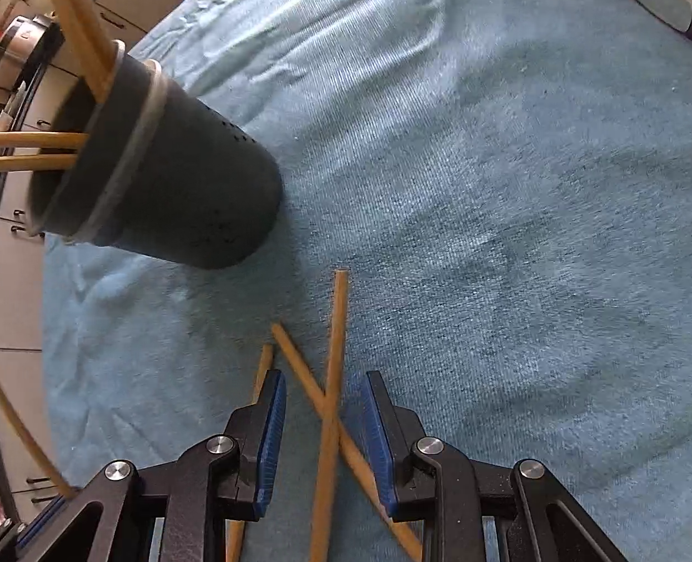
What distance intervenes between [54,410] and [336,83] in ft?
1.357

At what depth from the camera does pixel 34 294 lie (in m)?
0.676

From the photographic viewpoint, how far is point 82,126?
10.9 cm

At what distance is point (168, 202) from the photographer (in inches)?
4.29

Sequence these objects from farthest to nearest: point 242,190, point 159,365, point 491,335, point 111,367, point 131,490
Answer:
point 111,367 > point 159,365 > point 242,190 > point 491,335 > point 131,490

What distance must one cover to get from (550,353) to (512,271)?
1.32 inches

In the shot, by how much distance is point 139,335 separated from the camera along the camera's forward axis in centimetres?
19.5

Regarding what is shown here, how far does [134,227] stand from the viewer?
0.106 m

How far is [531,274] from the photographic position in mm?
113

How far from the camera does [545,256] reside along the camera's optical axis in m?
0.112

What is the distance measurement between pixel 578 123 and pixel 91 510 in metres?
0.207

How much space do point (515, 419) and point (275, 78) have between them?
0.214m

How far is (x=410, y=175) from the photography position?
0.137 m

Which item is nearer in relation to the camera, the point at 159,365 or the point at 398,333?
the point at 398,333

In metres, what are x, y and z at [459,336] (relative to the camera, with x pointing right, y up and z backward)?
(0.042, -0.020, -0.121)

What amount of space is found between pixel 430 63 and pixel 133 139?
0.136 m

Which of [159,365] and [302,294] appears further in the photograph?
[159,365]

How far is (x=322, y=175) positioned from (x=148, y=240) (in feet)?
0.274

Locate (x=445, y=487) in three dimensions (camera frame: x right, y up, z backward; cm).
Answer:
(2.3, -4.6, -6.4)

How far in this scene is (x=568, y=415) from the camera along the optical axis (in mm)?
99

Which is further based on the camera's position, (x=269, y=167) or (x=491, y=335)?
(x=269, y=167)

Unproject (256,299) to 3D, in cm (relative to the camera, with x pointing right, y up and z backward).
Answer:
(-4.3, -0.9, -16.0)

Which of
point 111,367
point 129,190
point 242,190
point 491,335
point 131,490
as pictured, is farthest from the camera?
point 111,367
